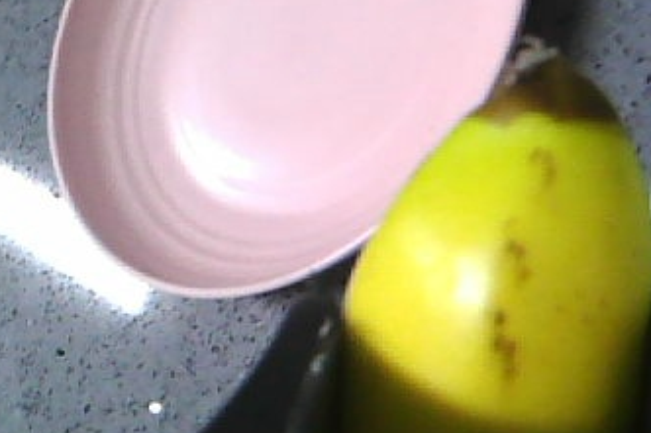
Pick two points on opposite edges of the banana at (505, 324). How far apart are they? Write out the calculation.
Real size: about 3.2 cm
Edges: (343, 309), (644, 337)
Size in the image = sqrt((644 - 343)^2 + (337 - 309)^2) = 302 px
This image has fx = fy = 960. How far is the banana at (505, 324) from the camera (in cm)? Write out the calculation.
Depth = focal length * real size / size in the image = 960 * 3.2 / 302 = 10.2 cm
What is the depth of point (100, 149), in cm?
35.2
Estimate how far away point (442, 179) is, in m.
0.102
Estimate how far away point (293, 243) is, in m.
0.300
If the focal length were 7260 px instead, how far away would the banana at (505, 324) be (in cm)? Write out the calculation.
Depth = focal length * real size / size in the image = 7260 * 3.2 / 302 = 76.9 cm
